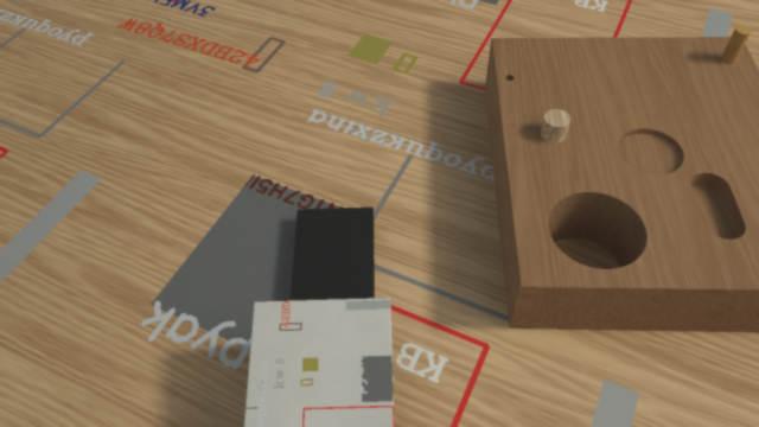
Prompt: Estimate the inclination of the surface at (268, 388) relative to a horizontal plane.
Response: 8°

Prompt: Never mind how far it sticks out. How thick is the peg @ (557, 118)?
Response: 16 mm

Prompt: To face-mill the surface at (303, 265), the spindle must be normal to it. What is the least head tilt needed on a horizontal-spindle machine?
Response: 90°

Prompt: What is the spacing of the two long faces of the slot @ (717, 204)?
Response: 22 mm

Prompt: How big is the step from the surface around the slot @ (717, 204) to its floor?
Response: 11 mm

